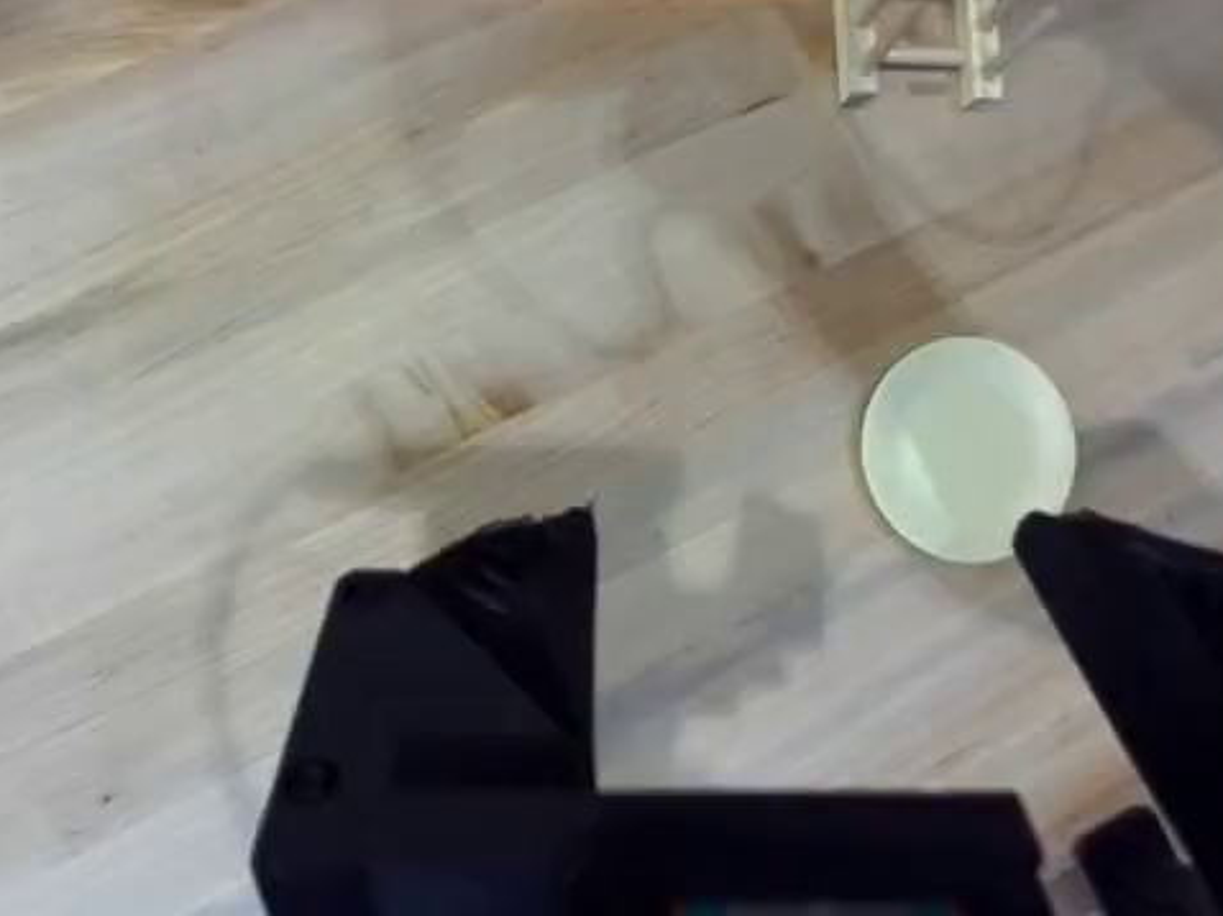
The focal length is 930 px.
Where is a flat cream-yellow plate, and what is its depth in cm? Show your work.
Location: (963, 449)
Edges: (886, 522), (1045, 371)
Apparent span = sqrt((1045 - 886)**2 + (522 - 371)**2) = 219 px
Real span ~ 11.7 cm
Depth = focal length * real span / apparent span = 930 * 11.7 / 219 = 49.7 cm
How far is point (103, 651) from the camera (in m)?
0.420
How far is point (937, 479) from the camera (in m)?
0.474
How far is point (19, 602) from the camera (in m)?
0.417
